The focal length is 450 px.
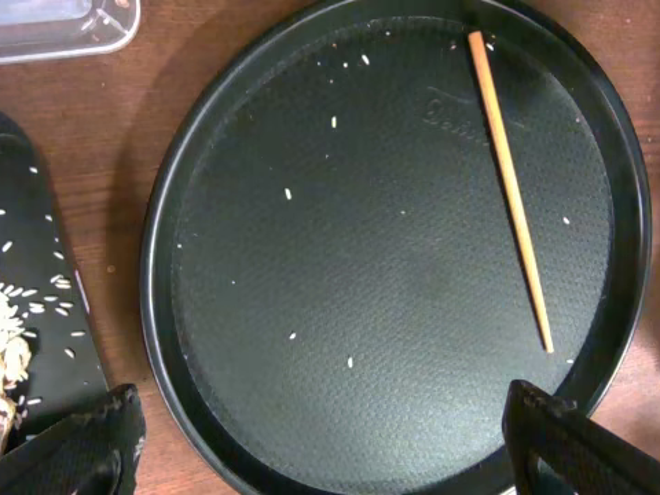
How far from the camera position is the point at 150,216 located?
9.15 inches

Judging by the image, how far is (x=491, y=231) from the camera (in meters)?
0.32

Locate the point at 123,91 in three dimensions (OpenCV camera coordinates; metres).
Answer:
(-0.112, -0.085, 0.240)

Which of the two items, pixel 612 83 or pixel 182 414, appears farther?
pixel 612 83

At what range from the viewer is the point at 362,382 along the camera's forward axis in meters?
0.31

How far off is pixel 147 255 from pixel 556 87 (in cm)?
29.4

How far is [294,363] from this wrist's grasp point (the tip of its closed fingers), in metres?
0.20

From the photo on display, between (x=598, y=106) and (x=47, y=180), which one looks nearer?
(x=47, y=180)

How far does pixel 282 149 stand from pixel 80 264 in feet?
0.43

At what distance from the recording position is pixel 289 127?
265 millimetres

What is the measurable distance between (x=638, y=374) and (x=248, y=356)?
34.3 centimetres

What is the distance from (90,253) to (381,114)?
0.19 m

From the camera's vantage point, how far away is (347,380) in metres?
0.30

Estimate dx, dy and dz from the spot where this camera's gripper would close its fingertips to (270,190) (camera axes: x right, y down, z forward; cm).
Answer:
(-3.4, -6.8, 17.3)

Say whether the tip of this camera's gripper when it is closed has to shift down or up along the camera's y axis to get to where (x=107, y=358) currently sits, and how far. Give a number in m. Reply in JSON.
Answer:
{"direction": "down", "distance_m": 0.031}

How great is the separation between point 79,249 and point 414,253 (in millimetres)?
205

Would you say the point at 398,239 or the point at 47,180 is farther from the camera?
the point at 398,239

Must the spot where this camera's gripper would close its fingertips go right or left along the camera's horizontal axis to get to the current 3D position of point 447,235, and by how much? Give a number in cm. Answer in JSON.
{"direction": "right", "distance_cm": 8.3}

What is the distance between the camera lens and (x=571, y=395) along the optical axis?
14.14 inches

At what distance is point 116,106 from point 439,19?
202 mm

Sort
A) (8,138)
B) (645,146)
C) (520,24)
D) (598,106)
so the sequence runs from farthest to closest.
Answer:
(645,146), (598,106), (520,24), (8,138)

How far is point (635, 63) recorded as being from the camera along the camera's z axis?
13.36 inches

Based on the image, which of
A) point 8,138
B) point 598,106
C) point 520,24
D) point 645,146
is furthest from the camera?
point 645,146

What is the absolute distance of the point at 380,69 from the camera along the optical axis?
277 mm

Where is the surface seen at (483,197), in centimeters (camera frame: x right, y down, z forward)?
(10.7, -3.5, 31.3)

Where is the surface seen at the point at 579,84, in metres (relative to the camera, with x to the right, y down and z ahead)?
(0.175, -0.115, 0.313)

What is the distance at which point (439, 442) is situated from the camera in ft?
1.09
